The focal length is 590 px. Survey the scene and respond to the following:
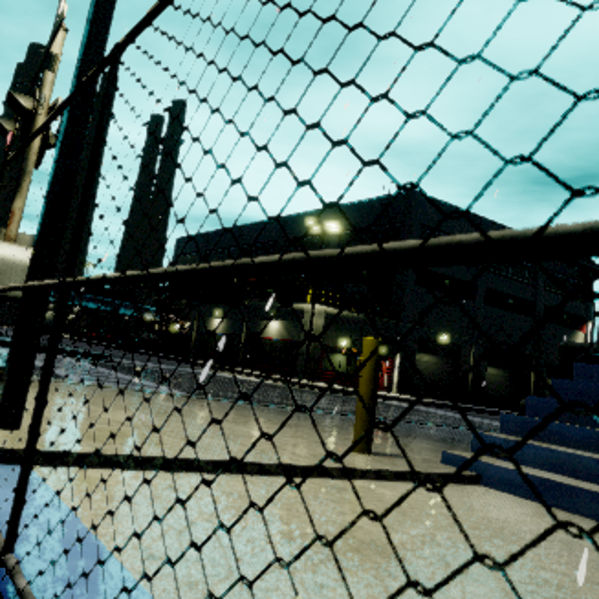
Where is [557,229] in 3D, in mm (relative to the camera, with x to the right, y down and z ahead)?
(275, -81, 666)

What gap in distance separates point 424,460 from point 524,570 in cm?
332

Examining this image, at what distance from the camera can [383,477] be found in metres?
5.63

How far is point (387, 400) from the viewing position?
113 feet

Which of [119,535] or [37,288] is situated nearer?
[37,288]

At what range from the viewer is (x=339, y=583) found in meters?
2.73

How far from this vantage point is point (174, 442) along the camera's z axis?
5032 millimetres

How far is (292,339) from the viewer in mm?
40053

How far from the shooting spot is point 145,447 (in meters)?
4.53

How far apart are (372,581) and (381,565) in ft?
0.93

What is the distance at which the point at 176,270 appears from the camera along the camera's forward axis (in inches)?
55.1

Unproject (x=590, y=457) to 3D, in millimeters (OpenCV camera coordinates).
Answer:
(2712, 1435, 6170)

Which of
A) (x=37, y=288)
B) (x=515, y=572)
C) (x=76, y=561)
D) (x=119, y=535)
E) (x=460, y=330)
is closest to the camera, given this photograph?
(x=76, y=561)

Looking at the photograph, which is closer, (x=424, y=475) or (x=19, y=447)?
(x=19, y=447)

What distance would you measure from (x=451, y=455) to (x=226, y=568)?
4.58m

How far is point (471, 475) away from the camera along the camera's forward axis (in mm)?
6371

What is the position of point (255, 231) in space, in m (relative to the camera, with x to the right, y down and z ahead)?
(-4.96, -7.45, 61.48)

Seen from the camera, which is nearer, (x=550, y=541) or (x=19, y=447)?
(x=19, y=447)

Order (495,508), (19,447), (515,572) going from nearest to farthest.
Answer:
(515,572) < (19,447) < (495,508)

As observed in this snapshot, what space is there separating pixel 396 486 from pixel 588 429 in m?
2.50

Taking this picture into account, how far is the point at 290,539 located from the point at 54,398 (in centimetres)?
432

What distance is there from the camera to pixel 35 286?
259 cm

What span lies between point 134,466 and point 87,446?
37 cm
